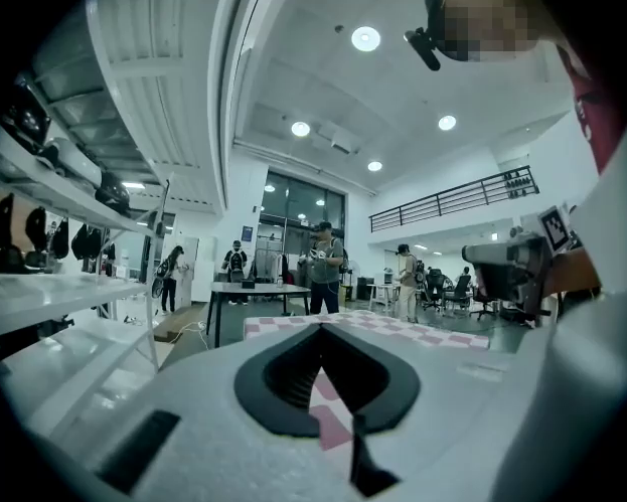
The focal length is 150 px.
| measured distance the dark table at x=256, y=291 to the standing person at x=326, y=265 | 90 cm |
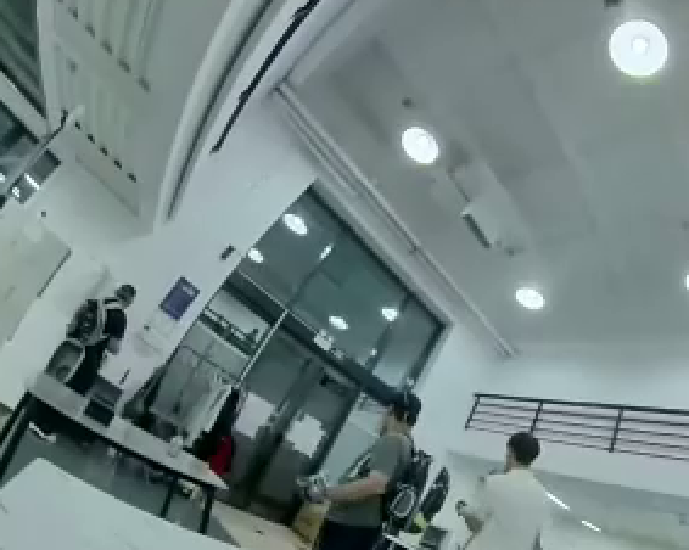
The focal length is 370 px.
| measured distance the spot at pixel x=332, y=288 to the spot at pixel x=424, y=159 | 239 cm |
